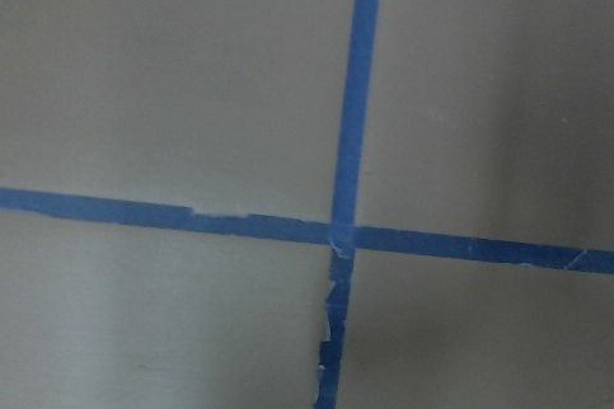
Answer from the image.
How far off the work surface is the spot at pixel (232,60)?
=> Its height is 0.0cm.
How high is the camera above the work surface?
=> The camera is at 24.4cm.
